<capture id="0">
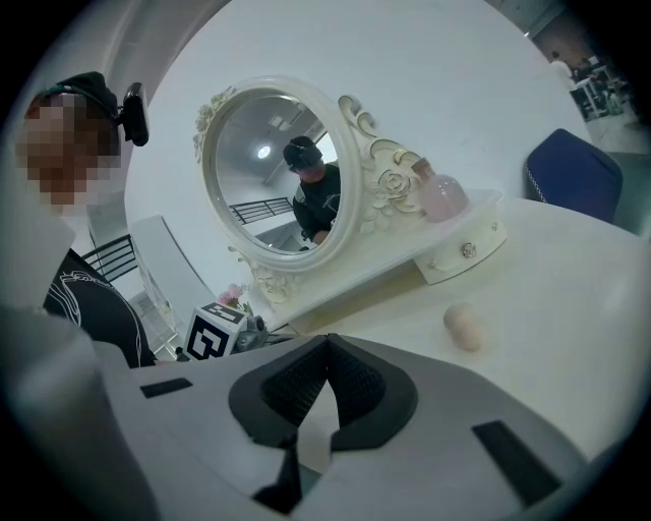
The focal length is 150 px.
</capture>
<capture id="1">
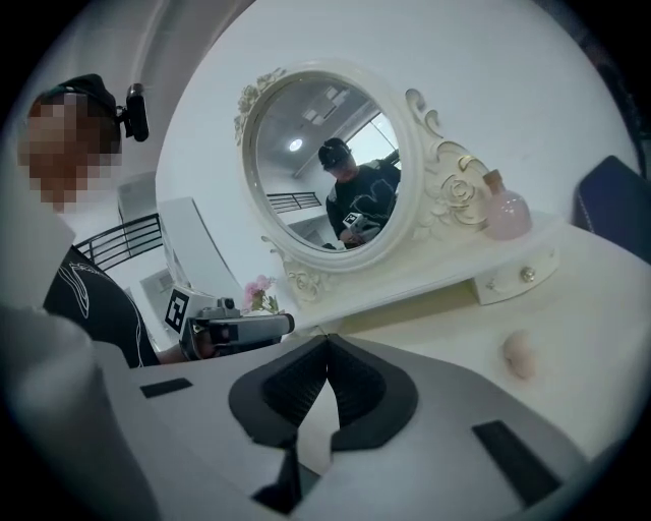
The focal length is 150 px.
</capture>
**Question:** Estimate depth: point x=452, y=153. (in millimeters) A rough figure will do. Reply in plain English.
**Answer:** Estimated at 213 millimetres.

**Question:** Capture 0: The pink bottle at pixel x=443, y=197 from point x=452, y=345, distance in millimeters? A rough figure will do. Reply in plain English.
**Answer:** About 219 millimetres, straight-line.

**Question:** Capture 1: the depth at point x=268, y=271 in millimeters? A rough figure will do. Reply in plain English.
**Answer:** It's roughly 669 millimetres from the lens.

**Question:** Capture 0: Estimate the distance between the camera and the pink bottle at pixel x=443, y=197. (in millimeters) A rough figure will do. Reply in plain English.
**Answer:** I'd estimate 204 millimetres.

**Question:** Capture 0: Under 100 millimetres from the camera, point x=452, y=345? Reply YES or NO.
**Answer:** NO

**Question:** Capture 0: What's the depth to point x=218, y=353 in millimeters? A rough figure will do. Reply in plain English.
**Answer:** About 132 millimetres from the camera.

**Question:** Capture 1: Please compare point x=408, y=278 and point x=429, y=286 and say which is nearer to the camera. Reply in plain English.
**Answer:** Point x=429, y=286 is closer to the camera.

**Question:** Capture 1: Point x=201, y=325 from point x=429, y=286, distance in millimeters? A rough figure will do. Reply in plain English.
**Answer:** ~346 millimetres

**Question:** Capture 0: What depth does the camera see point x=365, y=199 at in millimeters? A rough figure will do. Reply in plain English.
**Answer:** Roughly 335 millimetres.

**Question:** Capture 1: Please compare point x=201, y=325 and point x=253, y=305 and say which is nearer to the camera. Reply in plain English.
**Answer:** I'd say point x=201, y=325.

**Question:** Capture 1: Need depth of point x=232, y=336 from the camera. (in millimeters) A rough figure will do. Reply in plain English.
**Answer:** 155 millimetres or so.

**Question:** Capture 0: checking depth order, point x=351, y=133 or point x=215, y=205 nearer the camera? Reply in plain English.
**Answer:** Point x=351, y=133 is nearer.

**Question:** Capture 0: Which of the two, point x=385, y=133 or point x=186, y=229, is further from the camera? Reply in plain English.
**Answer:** My answer is point x=186, y=229.

